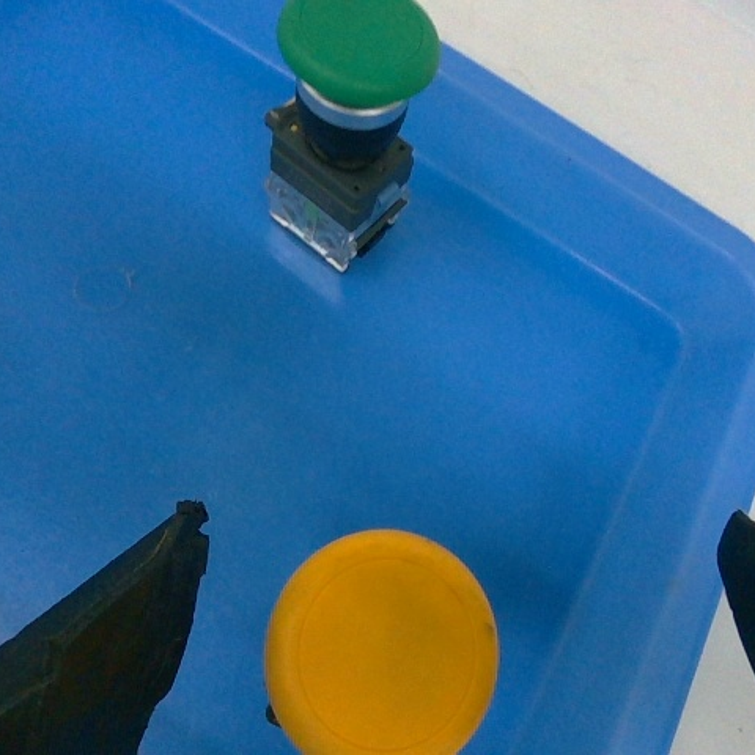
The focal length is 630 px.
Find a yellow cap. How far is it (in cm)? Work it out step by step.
Location: (383, 639)
Edges: (266, 641), (497, 641)
Size in pixels = 497 - 266 = 231 px
Physical size ~ 3.6 cm
Distance from the camera = focal length * physical size / size in pixels = 630 * 3.6 / 231 = 9.8 cm
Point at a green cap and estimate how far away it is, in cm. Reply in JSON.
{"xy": [359, 41], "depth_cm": 14.2}
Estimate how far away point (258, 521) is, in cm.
17.3
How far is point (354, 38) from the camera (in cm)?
14.2
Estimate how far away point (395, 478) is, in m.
0.185
